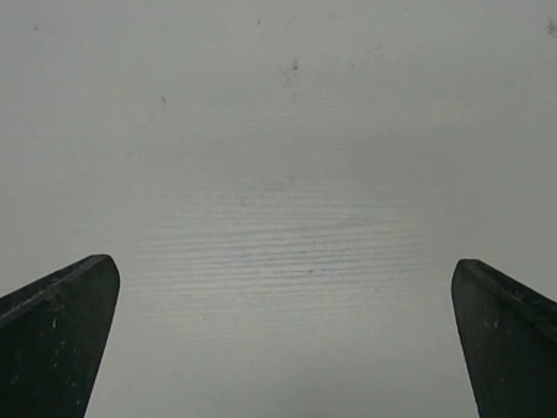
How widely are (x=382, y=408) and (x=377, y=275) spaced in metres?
0.083

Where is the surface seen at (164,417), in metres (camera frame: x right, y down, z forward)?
(-0.071, 0.130, 0.360)

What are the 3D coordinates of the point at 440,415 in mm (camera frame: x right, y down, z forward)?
(101, 129, 352)

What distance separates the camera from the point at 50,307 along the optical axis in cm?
11.5

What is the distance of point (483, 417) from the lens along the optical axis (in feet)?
0.411

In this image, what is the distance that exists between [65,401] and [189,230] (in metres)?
0.263

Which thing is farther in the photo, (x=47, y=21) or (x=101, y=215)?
(x=47, y=21)

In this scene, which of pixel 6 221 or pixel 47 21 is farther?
pixel 47 21

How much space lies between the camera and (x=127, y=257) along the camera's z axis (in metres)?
0.382

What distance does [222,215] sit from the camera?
15.15 inches

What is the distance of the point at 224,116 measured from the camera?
39.9 centimetres

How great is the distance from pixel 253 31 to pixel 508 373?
34.7 cm

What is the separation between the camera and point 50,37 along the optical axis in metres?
0.418

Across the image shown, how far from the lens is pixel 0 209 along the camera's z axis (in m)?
0.393

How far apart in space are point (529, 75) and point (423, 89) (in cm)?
7.7

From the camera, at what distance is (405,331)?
0.363 metres

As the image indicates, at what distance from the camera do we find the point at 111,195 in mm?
392

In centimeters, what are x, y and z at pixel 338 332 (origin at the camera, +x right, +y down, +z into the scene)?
(3.9, 7.9, 36.5)

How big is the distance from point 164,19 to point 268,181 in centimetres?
14.4

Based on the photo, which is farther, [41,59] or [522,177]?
[41,59]

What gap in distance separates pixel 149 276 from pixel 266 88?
0.497ft
